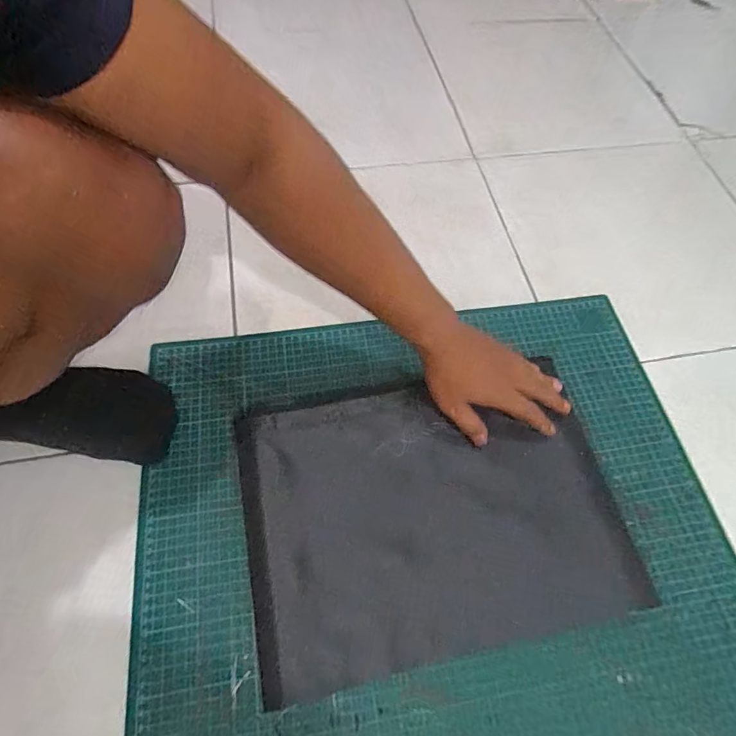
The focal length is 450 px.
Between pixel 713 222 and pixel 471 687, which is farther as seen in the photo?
pixel 713 222

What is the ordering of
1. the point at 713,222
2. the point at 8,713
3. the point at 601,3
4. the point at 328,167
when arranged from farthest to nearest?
the point at 601,3 → the point at 713,222 → the point at 8,713 → the point at 328,167

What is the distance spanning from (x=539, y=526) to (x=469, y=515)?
0.07 m

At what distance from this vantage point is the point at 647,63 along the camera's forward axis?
1.12m

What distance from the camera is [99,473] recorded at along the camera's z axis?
0.47 metres

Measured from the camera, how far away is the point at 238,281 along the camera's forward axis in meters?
0.59

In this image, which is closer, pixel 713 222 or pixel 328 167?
pixel 328 167

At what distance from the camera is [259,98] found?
0.27 metres

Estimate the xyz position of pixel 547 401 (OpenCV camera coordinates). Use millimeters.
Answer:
(184, 35, 462)

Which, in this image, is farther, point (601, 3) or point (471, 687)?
point (601, 3)

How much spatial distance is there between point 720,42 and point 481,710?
1.46 meters

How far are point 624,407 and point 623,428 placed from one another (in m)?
0.03

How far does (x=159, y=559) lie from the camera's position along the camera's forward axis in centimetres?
43.9

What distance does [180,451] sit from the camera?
0.49 m

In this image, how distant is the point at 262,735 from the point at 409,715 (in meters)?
0.13

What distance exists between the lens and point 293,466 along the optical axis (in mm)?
477

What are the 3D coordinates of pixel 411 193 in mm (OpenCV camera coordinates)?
(67, -268, 694)

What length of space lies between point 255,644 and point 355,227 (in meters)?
0.38

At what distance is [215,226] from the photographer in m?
0.62

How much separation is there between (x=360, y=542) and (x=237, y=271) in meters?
0.37

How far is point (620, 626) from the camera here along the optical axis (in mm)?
429

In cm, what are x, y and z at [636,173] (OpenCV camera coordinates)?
(43.7, -31.7, 73.4)

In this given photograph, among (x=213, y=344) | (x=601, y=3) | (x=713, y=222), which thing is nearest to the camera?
(x=213, y=344)
